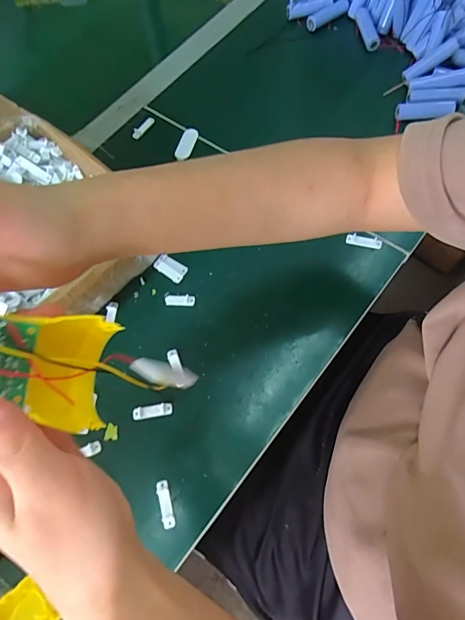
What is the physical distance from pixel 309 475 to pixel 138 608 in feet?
0.948

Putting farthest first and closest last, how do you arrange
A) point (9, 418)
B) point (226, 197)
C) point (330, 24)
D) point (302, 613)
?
point (330, 24) > point (302, 613) > point (226, 197) > point (9, 418)

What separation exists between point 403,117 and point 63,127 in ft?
4.570

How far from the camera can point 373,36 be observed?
0.537 meters

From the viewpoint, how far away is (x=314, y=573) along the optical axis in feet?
1.305

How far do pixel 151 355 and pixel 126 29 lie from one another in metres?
1.094

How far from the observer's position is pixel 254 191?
0.243 m

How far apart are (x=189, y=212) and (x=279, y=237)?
8.3 cm

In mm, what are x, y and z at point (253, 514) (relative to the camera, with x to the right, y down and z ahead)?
(23, 222, 431)

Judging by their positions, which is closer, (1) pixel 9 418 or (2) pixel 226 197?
(1) pixel 9 418

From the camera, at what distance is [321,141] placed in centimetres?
28.6

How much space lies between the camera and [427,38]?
488 mm

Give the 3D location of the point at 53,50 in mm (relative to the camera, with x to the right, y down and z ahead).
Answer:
(-541, -786, 1203)

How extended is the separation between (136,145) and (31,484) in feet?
1.540

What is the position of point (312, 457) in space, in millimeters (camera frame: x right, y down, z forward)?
(89, 164, 443)

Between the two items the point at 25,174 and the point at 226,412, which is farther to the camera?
the point at 25,174

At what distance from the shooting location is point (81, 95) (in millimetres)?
1385

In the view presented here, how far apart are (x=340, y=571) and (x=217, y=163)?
38.7cm

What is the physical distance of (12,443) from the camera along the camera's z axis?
0.142 m

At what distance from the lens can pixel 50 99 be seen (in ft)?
4.544

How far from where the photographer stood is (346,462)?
396mm

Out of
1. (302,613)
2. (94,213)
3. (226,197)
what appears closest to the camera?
(94,213)
